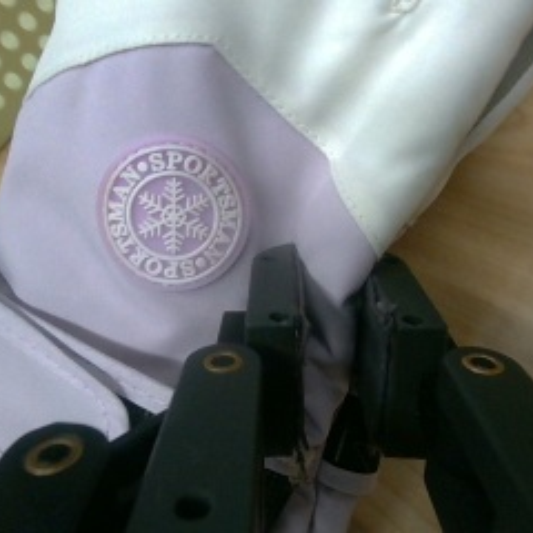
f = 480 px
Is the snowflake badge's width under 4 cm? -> yes
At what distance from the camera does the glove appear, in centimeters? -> 9 cm
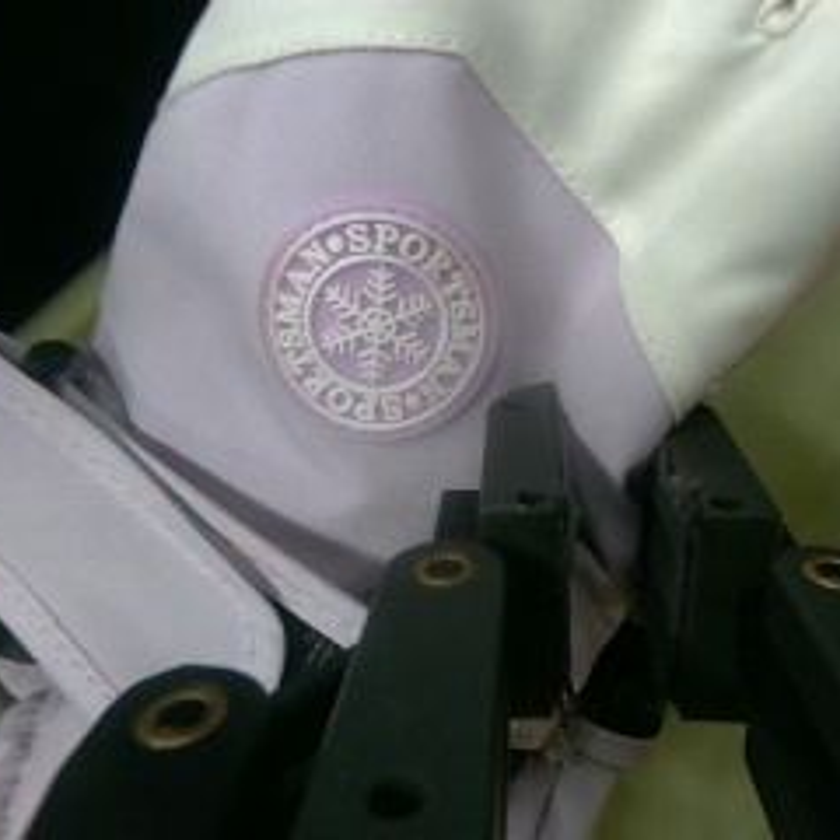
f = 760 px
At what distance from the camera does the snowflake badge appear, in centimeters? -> 10 cm
